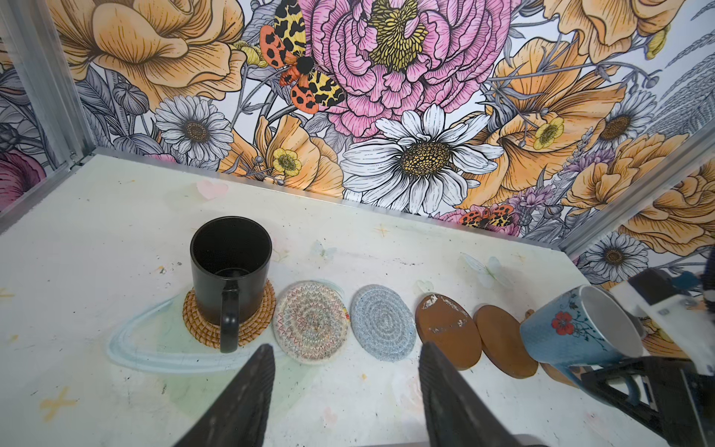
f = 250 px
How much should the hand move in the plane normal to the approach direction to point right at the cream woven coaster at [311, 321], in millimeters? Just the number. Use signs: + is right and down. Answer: -47, 185
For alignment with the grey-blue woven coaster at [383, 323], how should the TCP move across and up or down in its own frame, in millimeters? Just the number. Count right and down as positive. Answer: 54, 214
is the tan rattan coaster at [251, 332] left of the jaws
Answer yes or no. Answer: yes
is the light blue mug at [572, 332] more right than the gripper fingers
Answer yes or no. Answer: yes
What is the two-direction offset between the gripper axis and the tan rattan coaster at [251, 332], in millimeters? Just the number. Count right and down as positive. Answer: -115, 170
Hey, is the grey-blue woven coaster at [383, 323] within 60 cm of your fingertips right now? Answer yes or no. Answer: yes
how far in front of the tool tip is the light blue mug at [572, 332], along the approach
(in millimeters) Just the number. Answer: 144
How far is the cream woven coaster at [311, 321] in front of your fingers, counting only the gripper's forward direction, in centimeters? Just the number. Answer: 18.3
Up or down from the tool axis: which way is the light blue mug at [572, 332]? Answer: down
